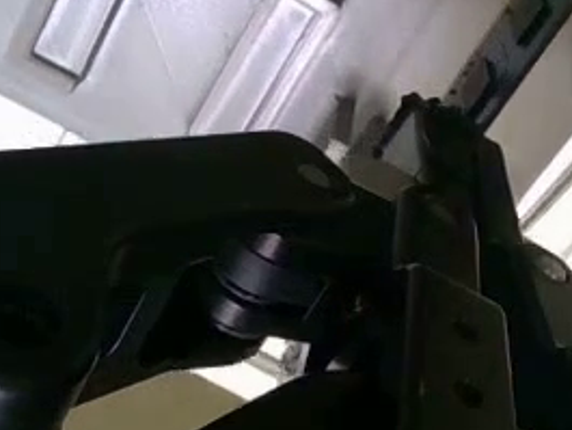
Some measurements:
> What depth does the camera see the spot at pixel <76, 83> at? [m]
That's 0.231 m.
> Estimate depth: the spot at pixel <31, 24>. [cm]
22.0 cm, roughly.
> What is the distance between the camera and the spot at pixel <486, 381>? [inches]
About 3.3 in.
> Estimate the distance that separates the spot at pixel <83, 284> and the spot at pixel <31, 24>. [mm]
156 mm
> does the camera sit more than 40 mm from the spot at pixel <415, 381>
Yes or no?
yes
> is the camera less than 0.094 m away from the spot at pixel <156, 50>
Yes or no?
no
